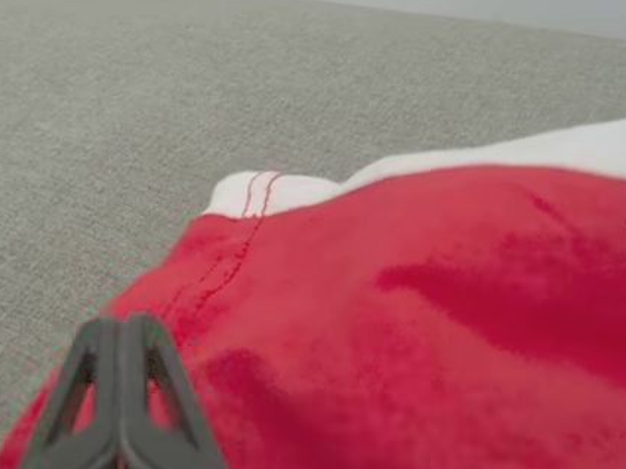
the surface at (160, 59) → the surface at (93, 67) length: 2.8 cm
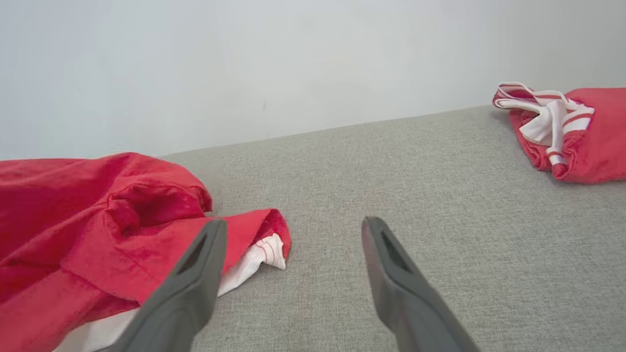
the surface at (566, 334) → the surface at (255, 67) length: 57.6 cm
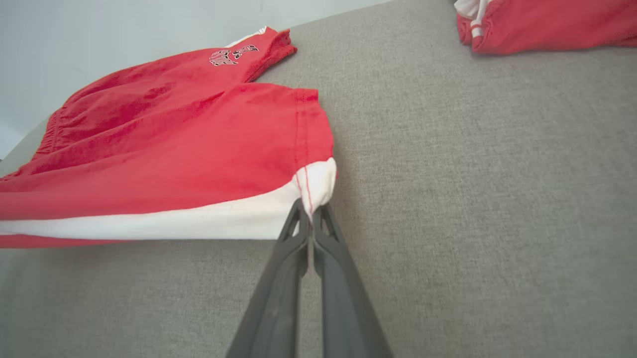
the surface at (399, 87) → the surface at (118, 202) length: 23.7 cm
